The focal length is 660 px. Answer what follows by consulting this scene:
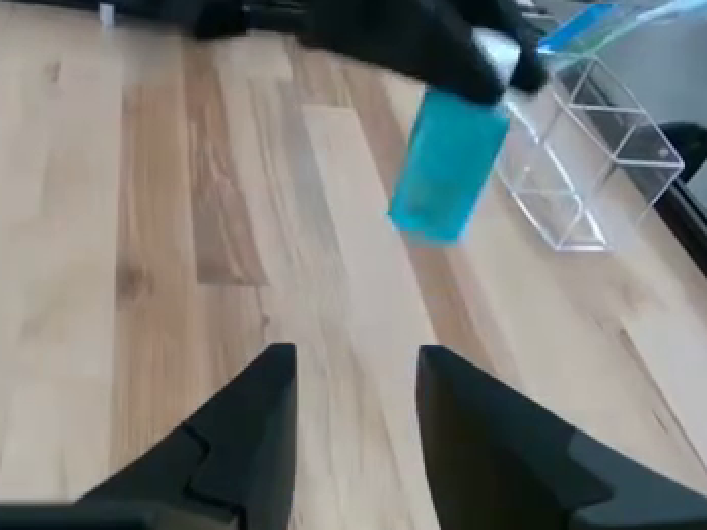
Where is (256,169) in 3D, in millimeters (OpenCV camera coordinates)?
(-65, -63, 434)

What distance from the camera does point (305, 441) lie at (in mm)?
310

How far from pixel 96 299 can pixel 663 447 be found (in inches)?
12.21

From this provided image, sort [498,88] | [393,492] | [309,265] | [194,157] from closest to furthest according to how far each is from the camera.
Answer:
[498,88] → [393,492] → [309,265] → [194,157]

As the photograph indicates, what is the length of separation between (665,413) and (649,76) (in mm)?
3014

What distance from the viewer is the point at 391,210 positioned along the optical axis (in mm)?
289

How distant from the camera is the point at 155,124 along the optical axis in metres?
0.437

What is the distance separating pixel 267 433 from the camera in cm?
7.3

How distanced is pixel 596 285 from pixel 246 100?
0.277 m

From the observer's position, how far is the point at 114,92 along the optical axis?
449 mm

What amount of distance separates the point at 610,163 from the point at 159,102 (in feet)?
1.127

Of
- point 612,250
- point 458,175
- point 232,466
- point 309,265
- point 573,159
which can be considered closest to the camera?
point 232,466

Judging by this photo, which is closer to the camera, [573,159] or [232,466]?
[232,466]

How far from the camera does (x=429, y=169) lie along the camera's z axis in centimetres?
27.3

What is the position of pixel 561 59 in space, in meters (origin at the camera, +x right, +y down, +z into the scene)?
(0.149, -0.149, 0.489)

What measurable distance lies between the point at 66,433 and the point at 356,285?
17.8cm

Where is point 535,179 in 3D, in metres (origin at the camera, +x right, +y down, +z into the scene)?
(0.136, -0.065, 0.513)

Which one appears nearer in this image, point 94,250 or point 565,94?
point 94,250

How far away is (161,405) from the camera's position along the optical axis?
0.300m

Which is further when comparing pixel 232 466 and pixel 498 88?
pixel 498 88

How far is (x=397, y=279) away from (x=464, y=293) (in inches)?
1.68

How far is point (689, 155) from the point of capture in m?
0.572

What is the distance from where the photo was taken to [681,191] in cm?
53.1
